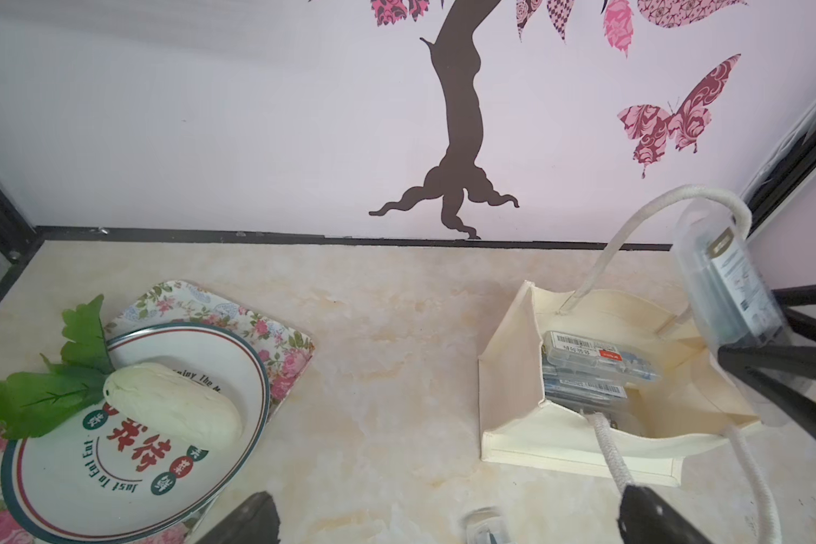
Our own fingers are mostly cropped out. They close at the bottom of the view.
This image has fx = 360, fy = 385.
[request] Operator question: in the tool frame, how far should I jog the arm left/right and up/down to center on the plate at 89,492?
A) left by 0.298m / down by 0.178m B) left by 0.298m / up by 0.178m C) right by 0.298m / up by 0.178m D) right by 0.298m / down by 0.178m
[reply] A
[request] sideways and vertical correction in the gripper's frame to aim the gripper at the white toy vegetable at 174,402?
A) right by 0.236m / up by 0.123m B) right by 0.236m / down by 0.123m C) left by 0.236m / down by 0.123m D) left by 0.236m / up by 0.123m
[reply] C
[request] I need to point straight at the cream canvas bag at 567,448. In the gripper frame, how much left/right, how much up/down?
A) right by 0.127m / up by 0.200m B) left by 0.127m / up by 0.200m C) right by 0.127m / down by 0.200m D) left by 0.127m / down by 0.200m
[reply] C
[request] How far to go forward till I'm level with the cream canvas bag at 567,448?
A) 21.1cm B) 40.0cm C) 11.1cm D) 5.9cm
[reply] A
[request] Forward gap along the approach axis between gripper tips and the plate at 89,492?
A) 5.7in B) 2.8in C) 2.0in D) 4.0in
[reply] A
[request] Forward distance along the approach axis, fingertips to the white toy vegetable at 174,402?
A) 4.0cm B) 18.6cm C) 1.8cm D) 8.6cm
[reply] B
